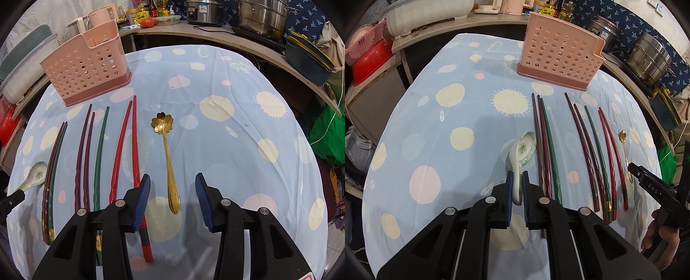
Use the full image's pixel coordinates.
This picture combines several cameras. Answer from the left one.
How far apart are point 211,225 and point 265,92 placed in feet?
0.820

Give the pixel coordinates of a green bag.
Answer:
(325, 137)

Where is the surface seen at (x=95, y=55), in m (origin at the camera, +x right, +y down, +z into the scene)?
(-0.144, -0.165, 0.173)

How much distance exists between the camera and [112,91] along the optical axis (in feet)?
0.784

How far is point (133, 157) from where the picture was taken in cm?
15.6

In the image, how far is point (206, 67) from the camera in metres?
0.255

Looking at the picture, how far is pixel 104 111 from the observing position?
0.209 meters

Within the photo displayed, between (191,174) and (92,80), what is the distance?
0.257 metres

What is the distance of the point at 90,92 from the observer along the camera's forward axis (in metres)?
0.234

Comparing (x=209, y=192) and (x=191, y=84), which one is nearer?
(x=209, y=192)

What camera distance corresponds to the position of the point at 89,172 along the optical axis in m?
0.151

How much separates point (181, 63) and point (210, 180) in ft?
0.882

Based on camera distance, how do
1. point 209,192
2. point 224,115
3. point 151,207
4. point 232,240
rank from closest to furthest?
point 232,240, point 209,192, point 151,207, point 224,115

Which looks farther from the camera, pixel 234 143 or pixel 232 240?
pixel 234 143

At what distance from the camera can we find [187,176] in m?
0.140

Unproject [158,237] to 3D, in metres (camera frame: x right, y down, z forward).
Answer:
(-0.015, 0.091, 0.109)

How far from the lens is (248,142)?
0.489 ft

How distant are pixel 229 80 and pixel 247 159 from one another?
163 mm

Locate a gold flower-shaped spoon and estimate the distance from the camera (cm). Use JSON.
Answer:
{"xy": [167, 154], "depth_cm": 15.4}
